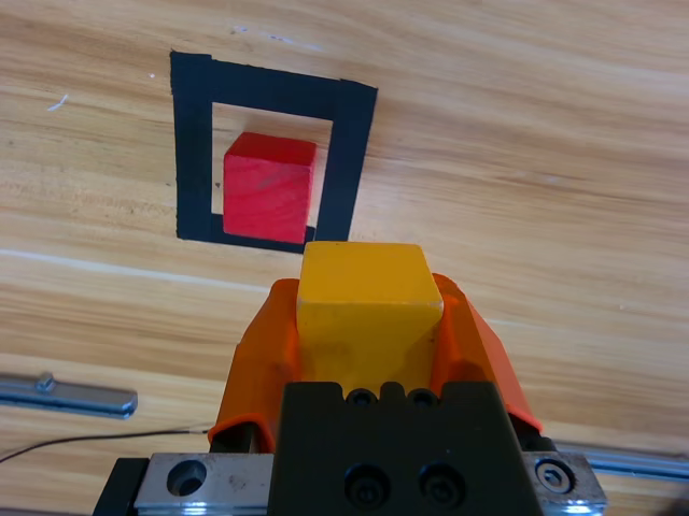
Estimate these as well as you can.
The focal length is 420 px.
Query: Which of the red cube located at 269,169 and the yellow cube located at 369,301 is at the front, depth-wise?
Result: yellow cube
Query: Would a ruler show the red cube located at 269,169 as wider than 1.1 inches? Reply YES or NO.
Result: YES
